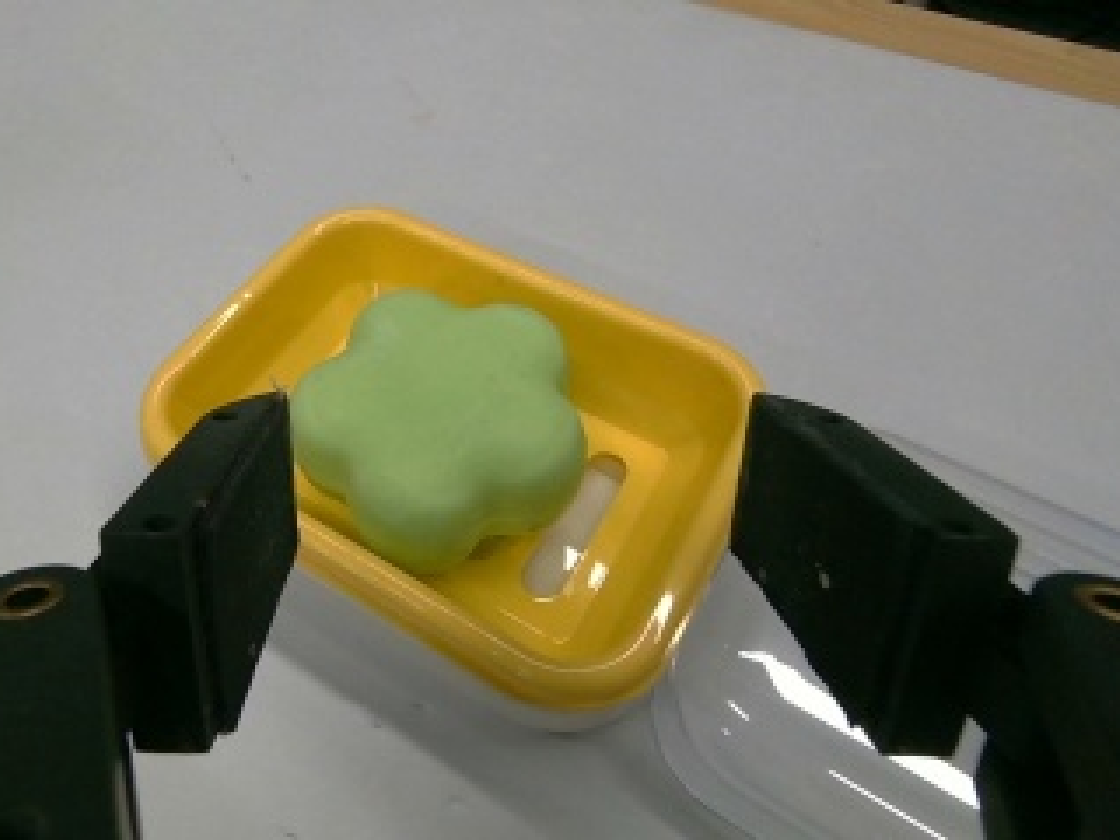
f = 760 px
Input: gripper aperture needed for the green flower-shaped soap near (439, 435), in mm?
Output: 60
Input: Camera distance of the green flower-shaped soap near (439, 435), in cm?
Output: 15.4
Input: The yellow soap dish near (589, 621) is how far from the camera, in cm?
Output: 16.8
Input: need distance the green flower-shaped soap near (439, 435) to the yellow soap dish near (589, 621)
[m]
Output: 0.055
